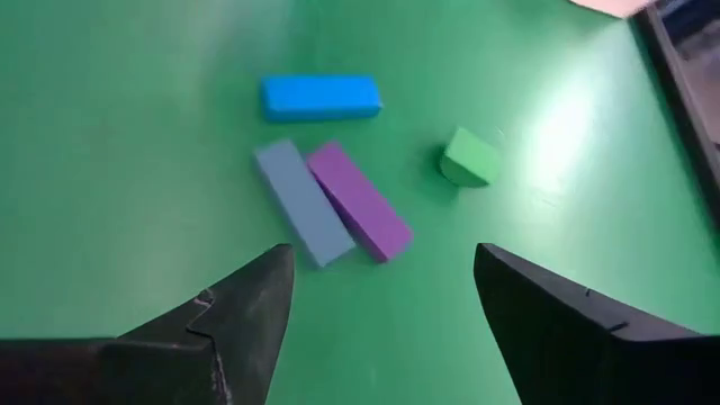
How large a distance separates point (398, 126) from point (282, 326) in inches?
7.70

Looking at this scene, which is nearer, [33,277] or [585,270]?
[33,277]

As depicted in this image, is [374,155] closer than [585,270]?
Yes

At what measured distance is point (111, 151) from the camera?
0.610 feet

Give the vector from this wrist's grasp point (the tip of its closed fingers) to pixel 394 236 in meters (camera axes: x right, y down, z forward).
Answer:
(0.009, 0.002, 0.102)

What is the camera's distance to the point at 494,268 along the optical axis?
0.313 feet

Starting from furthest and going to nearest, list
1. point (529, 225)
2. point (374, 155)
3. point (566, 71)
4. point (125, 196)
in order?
1. point (566, 71)
2. point (529, 225)
3. point (374, 155)
4. point (125, 196)

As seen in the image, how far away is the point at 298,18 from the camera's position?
26.5 cm

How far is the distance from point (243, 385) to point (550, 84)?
1.257 ft

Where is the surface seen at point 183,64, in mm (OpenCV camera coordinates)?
(-105, -82, 218)

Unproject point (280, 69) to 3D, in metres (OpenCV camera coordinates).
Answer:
(-0.052, -0.088, 0.243)

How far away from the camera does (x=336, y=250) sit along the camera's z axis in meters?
0.198

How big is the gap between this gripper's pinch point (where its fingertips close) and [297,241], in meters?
0.106

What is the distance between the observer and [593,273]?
0.286 metres

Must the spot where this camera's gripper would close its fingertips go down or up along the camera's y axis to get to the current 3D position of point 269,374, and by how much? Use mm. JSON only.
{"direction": "down", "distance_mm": 22}

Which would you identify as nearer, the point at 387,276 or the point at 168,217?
the point at 168,217

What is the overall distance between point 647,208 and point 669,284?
0.071 metres

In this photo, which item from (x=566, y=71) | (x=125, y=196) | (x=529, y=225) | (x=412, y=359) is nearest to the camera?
(x=125, y=196)

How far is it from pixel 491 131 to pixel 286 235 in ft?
0.629

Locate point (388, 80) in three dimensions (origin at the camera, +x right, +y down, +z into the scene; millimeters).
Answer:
(22, -91, 275)

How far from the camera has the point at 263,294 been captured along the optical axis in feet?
0.254

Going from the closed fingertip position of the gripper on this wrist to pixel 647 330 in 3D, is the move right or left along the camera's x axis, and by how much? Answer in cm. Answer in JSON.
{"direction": "right", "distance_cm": 3.7}

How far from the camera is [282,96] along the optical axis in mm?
218

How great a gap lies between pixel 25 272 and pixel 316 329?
0.132 metres

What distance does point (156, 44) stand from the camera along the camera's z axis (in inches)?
8.49

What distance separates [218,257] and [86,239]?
5.9 cm

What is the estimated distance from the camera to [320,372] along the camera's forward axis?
7.33 inches
